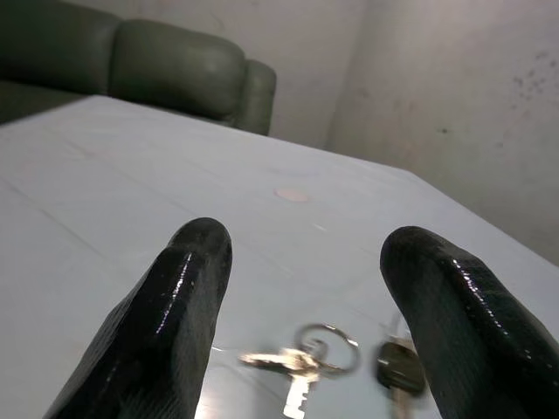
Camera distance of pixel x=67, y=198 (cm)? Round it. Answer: 33 cm.
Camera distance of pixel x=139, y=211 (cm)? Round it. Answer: 35 cm.
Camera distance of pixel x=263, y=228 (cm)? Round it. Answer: 38 cm.
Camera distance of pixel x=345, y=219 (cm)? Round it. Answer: 47 cm.
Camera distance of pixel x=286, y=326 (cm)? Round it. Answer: 24 cm.
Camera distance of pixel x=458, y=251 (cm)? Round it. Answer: 8 cm.
